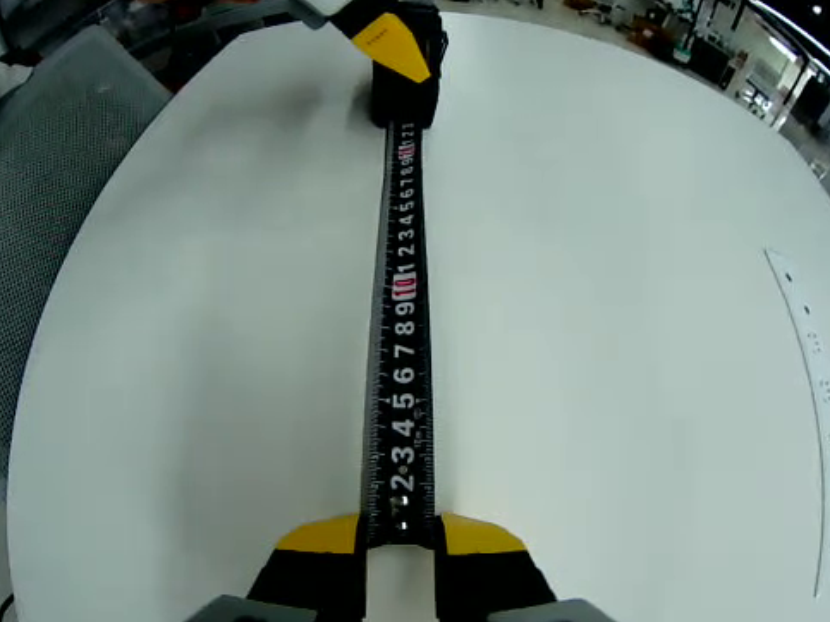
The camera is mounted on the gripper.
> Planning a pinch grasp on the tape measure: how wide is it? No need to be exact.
Approx. 2 cm
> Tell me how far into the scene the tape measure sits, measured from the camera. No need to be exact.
Approx. 11 cm
